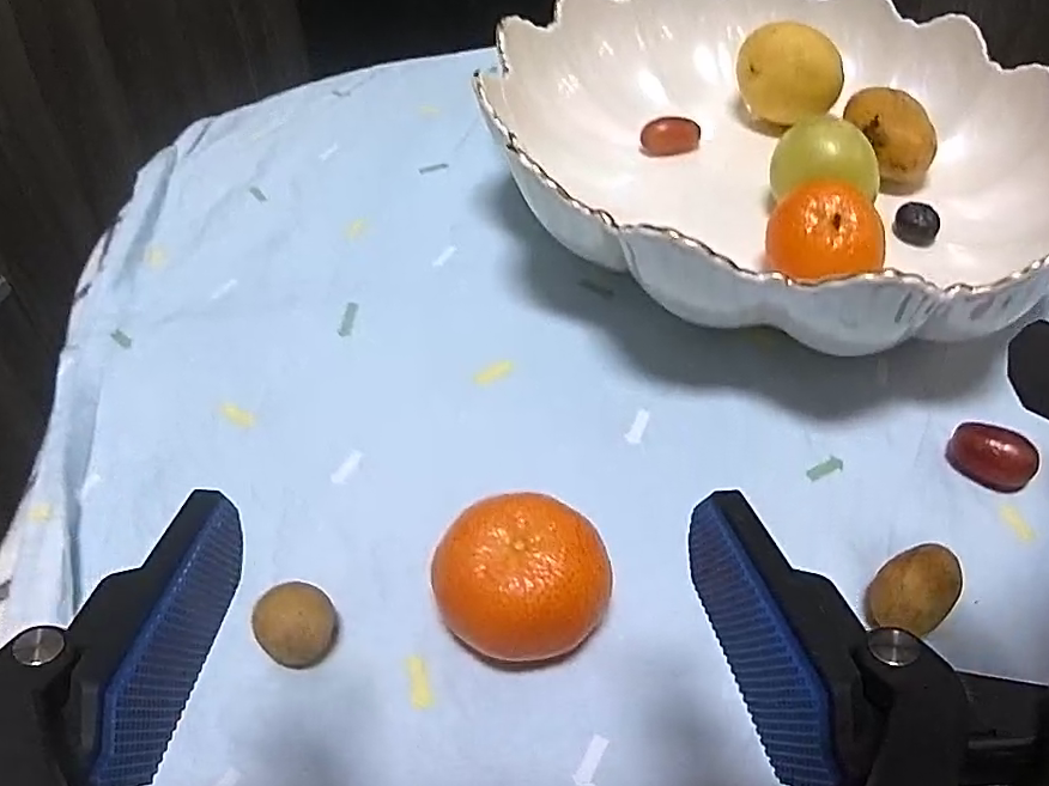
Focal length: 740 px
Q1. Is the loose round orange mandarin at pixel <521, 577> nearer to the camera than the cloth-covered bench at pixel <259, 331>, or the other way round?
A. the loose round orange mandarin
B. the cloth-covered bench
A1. A

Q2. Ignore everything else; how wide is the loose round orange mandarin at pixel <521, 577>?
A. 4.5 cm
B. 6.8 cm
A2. A

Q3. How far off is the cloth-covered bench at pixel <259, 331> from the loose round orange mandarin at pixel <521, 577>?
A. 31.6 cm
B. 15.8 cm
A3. B

